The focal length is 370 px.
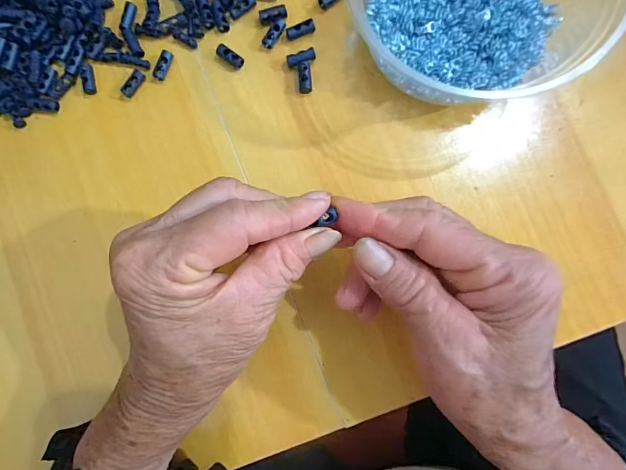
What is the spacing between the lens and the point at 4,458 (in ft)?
0.721

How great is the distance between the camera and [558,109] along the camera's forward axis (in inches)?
9.43

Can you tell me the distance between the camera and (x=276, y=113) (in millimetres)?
238

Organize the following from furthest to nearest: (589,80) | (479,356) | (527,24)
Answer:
(589,80) > (527,24) > (479,356)

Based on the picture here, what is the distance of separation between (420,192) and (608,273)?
11.8 cm

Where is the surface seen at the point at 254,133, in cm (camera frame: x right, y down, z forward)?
(-3.8, -6.5, 23.6)

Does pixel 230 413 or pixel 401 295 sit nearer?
pixel 401 295

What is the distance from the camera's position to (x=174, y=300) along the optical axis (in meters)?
0.138

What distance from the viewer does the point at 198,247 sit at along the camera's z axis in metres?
0.137

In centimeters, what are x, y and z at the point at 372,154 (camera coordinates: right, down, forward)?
(3.6, -5.1, 23.7)

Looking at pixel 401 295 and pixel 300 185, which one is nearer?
pixel 401 295

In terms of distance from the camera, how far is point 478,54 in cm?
21.8

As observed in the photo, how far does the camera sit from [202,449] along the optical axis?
22.0cm

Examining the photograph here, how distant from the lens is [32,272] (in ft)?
0.751

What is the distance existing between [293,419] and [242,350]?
9.4 cm

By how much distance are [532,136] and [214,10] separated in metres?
0.216

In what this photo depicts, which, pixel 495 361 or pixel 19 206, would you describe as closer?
pixel 495 361

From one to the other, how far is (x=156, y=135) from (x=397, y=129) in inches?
6.11

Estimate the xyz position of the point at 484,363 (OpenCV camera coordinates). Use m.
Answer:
(0.065, 0.049, 0.148)

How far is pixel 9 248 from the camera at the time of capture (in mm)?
229

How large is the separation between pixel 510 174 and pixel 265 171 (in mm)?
150

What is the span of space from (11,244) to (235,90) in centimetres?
17.9

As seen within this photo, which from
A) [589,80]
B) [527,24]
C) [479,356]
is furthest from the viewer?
[589,80]
